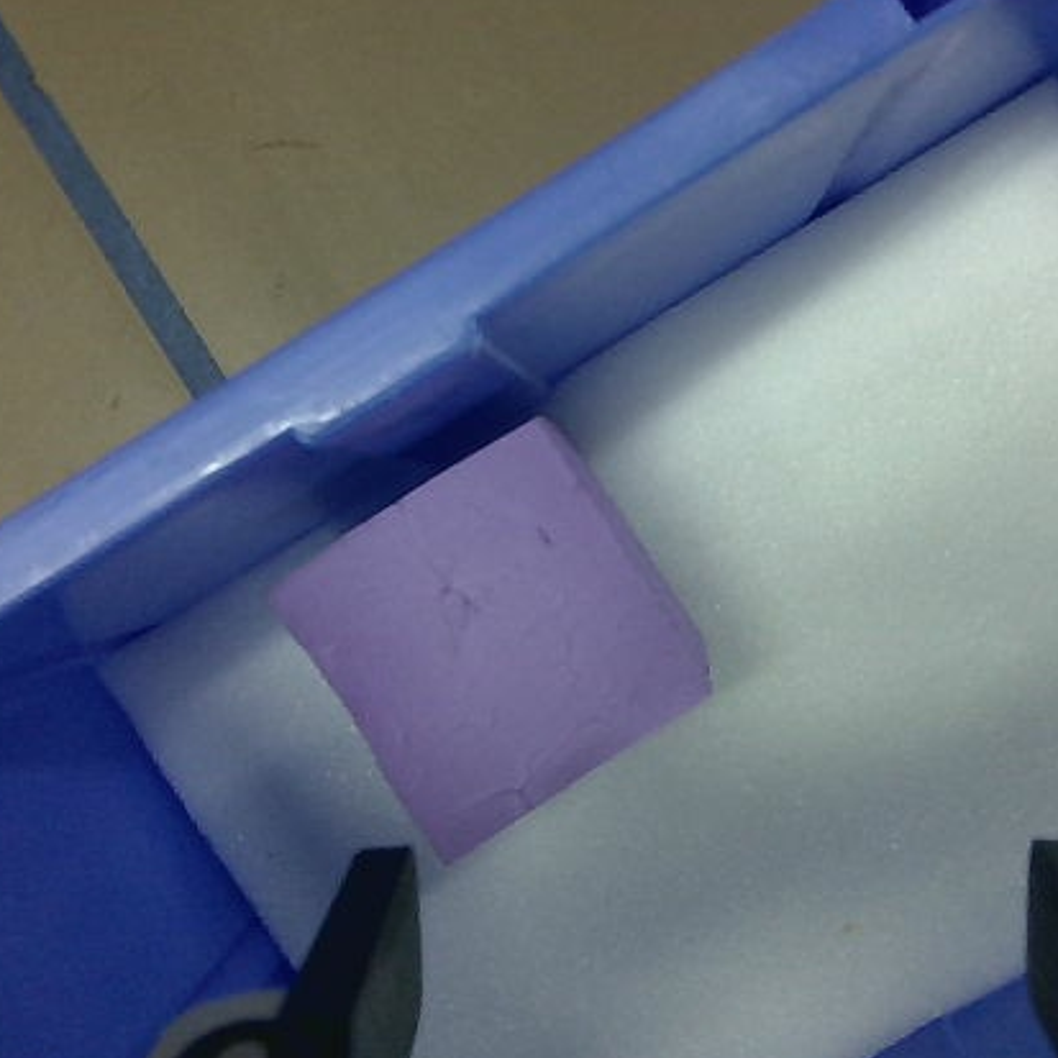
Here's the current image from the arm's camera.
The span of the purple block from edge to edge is 6 cm.
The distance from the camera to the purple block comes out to 21 cm.
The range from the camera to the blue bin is 21 cm.
